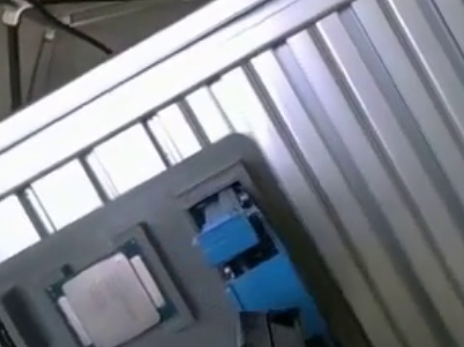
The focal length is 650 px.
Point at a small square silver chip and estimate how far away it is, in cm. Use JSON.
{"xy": [111, 302], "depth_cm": 32.7}
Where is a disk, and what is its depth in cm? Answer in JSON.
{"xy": [242, 255], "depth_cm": 19.2}
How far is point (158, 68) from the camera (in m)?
0.347
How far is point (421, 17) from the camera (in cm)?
34.5
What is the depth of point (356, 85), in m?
0.346
